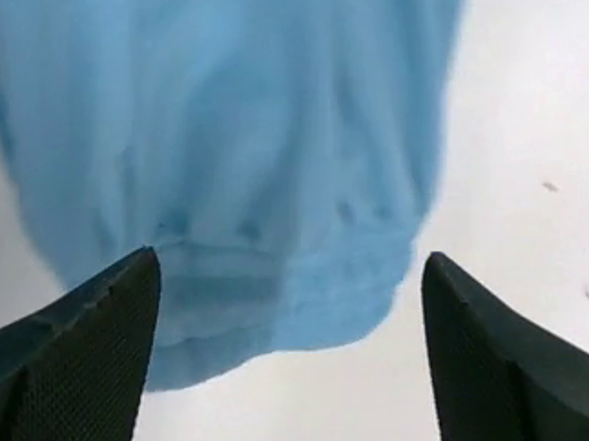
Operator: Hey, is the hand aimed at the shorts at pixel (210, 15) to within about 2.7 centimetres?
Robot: No
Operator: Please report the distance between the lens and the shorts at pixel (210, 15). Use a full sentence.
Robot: Measured from the camera, the shorts at pixel (210, 15) is 27.2 centimetres away.
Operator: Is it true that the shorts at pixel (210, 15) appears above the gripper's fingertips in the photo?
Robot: Yes.
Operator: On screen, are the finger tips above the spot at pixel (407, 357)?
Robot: Yes.
